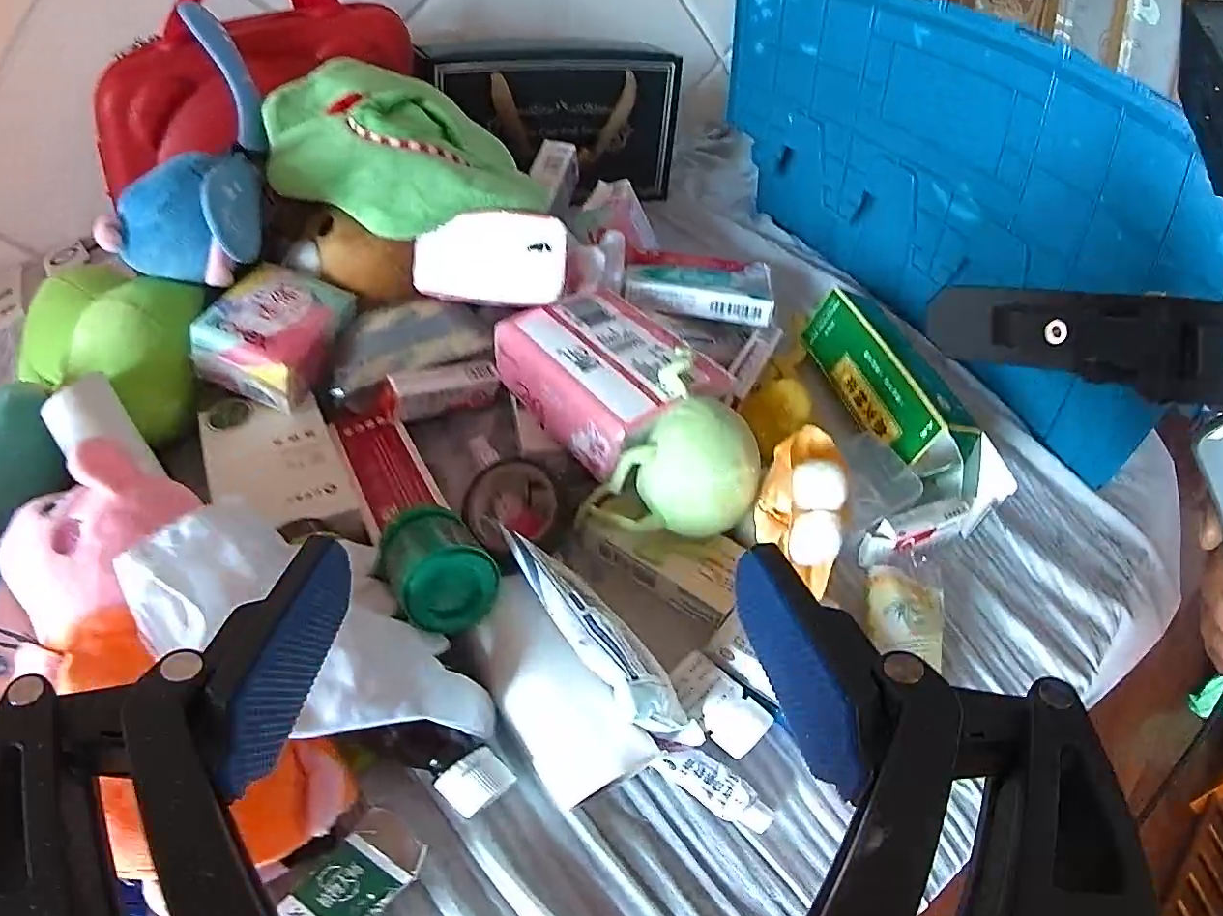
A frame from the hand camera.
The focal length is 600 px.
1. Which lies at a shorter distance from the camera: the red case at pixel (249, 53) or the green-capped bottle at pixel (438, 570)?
The green-capped bottle is closer.
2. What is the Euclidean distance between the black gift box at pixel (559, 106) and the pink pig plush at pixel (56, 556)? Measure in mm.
Close to 551 millimetres.
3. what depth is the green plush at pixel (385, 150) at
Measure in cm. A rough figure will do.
It's 34 centimetres away.
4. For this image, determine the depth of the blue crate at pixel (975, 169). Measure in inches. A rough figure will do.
13 inches, roughly.
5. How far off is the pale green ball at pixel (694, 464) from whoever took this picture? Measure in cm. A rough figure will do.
Maybe 25 centimetres.
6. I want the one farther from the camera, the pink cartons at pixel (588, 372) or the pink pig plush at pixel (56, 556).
The pink cartons is deeper.
